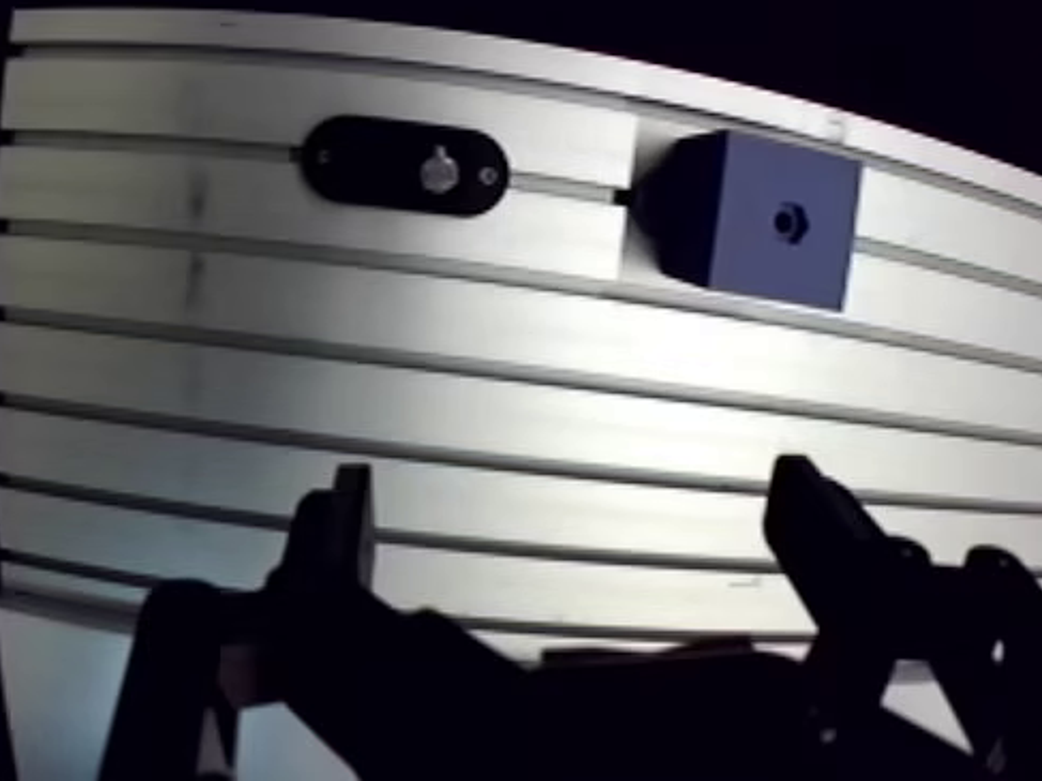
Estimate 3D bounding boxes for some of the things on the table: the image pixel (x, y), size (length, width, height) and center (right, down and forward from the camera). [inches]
- blue square block: [728, 212]; [3.7, 2.9, 2.8]; [4.3, -3.4, 15.7] in

